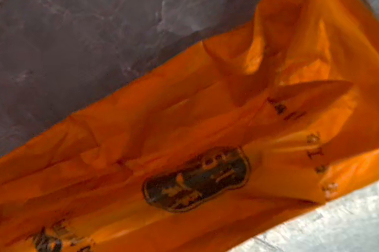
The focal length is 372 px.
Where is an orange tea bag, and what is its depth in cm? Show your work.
Position in the image: (198, 158)
Edge pixels: (148, 73), (229, 248)
Size in pixels = √((229 − 148)² + (248 − 73)²) = 193 px
Real size ≈ 5.3 cm
Depth = focal length × real size / size in pixels = 372 × 5.3 / 193 = 10.2 cm
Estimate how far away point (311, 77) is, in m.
0.097
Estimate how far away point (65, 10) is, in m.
0.117
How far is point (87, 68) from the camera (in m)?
0.121
